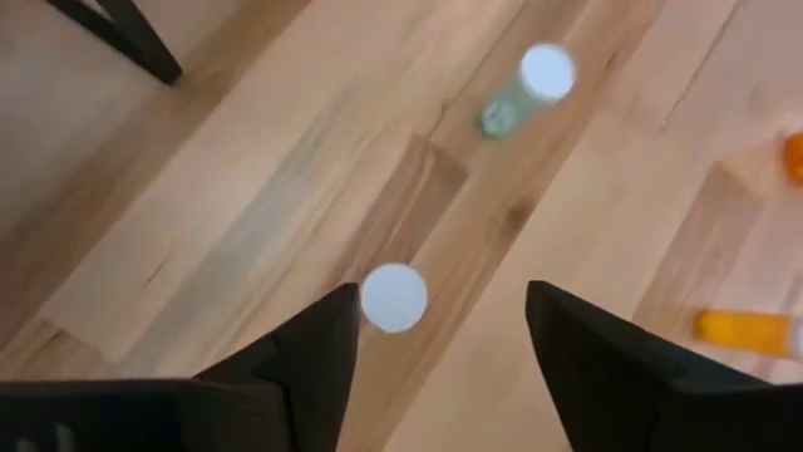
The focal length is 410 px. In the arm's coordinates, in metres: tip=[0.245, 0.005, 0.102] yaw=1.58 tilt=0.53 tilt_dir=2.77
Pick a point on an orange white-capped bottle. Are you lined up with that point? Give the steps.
Orange white-capped bottle: pixel (762, 333)
Spot straight below the gripper: (380, 294)
Offset right in the image ~ 0.202 m
Offset up in the image ~ -0.023 m
Image right, in the arm's axes = (cos(yaw), sin(yaw)) = (cos(1.58), sin(1.58)) = (-0.009, 1.000)
Image up, in the arm's axes = (-sin(yaw), cos(yaw)) = (-1.000, -0.009)
Move = offset right * image right + offset up * image up = 0.202 * (-0.009, 1.000) + (-0.023) * (-1.000, -0.009) = (0.021, 0.202) m
Target = tip + move = (0.245, 0.005) + (0.021, 0.202) = (0.266, 0.207) m
Length of the move = sqrt(0.021**2 + 0.202**2) = 0.203 m
Lined up (within 0.02 m)? 0.203 >= 0.02, so no
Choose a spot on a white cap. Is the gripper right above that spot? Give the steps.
White cap: pixel (547, 74)
Spot straight below the gripper: (380, 294)
Offset right in the image ~ 0.066 m
Offset up in the image ~ 0.097 m
Image right, in the arm's axes = (cos(yaw), sin(yaw)) = (cos(1.58), sin(1.58)) = (-0.009, 1.000)
Image up, in the arm's axes = (-sin(yaw), cos(yaw)) = (-1.000, -0.009)
Move = offset right * image right + offset up * image up = 0.066 * (-0.009, 1.000) + 0.097 * (-1.000, -0.009) = (-0.098, 0.065) m
Target = tip + move = (0.245, 0.005) + (-0.098, 0.065) = (0.147, 0.070) m
Length of the move = sqrt((-0.098)**2 + 0.065**2) = 0.118 m
Lined up (within 0.02 m)? 0.118 >= 0.02, so no
